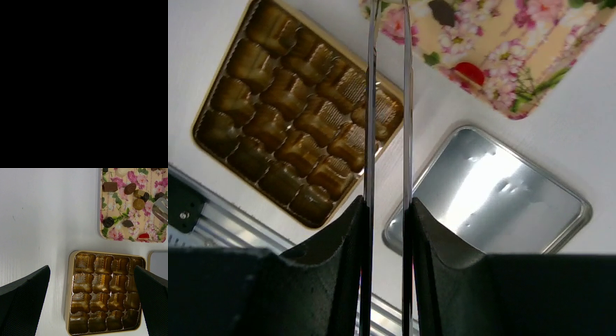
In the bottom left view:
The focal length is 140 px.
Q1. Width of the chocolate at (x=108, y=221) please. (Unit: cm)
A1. 2.8 centimetres

